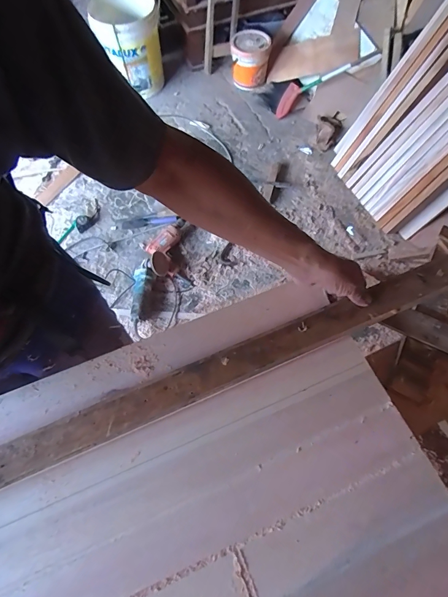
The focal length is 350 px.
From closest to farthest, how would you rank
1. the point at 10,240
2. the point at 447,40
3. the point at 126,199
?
the point at 10,240 < the point at 447,40 < the point at 126,199

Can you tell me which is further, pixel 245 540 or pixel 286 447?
pixel 286 447

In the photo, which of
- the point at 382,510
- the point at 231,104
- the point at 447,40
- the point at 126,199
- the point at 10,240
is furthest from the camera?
the point at 231,104

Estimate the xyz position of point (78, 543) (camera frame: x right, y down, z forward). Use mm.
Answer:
(-178, 300, 430)

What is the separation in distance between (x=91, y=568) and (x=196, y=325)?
13.04 inches

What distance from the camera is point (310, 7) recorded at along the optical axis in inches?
69.33

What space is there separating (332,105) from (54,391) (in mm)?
1805

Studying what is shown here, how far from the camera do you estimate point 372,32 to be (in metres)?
1.591

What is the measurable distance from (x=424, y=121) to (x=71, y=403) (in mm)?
1486

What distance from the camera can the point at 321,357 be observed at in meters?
0.519

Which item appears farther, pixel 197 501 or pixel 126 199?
pixel 126 199

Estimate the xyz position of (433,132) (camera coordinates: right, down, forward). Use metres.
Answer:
(0.768, -0.608, 1.286)

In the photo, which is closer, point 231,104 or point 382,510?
point 382,510

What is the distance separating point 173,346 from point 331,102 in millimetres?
1695

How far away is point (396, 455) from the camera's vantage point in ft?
1.524

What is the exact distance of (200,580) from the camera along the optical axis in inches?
16.09

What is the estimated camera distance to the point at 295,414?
493 mm

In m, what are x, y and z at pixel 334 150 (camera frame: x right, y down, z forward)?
(0.521, -0.701, 1.659)

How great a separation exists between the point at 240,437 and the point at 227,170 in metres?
0.350

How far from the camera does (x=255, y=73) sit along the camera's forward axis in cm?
175.1

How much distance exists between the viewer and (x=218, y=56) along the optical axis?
1801mm

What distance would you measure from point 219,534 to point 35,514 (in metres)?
0.234

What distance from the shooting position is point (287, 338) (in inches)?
20.32
